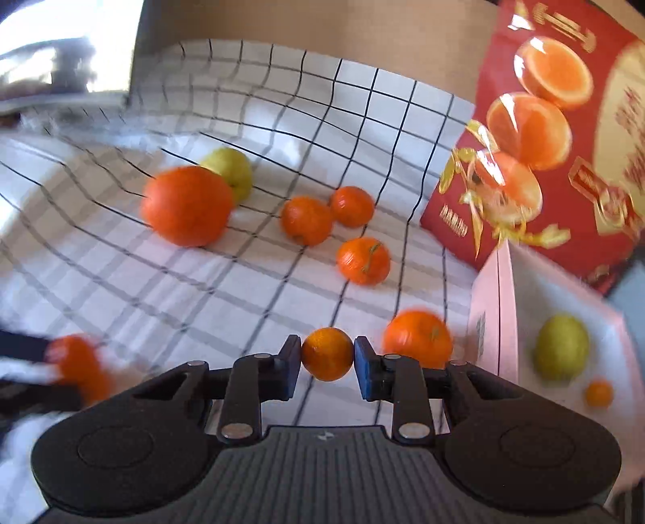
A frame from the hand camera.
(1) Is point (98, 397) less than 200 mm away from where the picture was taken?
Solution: Yes.
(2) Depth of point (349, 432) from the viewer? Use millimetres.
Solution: 56 mm.
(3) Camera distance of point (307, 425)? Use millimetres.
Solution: 162 mm.
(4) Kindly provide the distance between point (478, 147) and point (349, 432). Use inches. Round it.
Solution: 12 in.
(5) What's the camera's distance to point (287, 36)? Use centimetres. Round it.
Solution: 29 cm.
